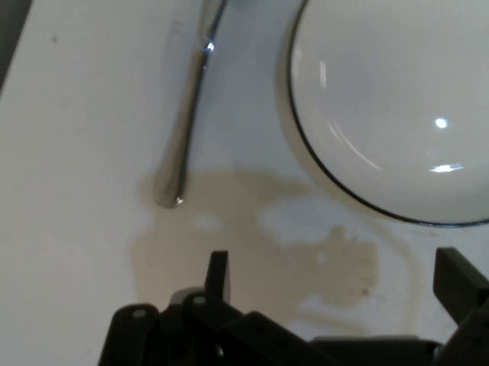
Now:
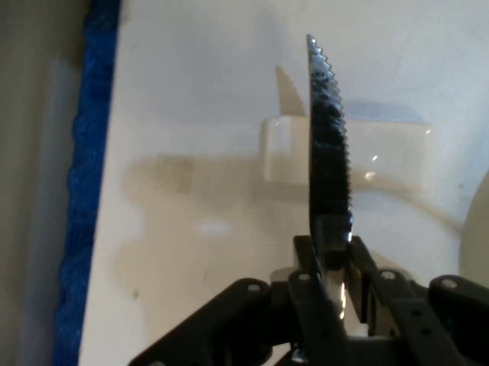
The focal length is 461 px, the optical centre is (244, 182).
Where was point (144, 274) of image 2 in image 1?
[68, 26]
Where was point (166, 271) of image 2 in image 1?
[83, 26]
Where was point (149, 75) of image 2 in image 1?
out of view
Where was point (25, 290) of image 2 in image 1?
out of view
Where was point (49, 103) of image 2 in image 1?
out of view
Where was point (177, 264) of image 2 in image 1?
[92, 23]
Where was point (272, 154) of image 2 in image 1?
out of view
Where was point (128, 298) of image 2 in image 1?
[53, 42]
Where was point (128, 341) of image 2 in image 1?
[46, 73]
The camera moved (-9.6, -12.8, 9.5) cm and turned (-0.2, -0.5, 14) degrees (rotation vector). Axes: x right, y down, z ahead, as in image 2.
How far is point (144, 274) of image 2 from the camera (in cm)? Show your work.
Match in image 1: (68, 26)
Lens distortion: small
Without the rotation = (68, 26) rotated by (0.2, 0.5, -14) degrees = (40, 71)
Disparity in y = 71 - 274 = -203 px
Pixels from centre = 71 - 182 = -111 px
Depth = (focal length × move down - pixels from centre × move ahead) / disparity = (461 × (-12.8) - (-111) × 9.5) / (-203) = (-5900.8 - (-1054.5)) / (-203) = -4846.3 / (-203) = 23.9 cm
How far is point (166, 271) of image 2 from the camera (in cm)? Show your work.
Match in image 1: (83, 26)
Lens distortion: small
Without the rotation = (83, 26) rotated by (0.2, 0.5, -14) degrees = (54, 68)
Disparity in y = 68 - 271 = -203 px
Pixels from centre = 68 - 182 = -114 px
Depth = (focal length × move down - pixels from centre × move ahead) / disparity = (461 × (-12.8) - (-114) × 9.5) / (-203) = (-5900.8 - (-1083)) / (-203) = -4817.8 / (-203) = 23.7 cm
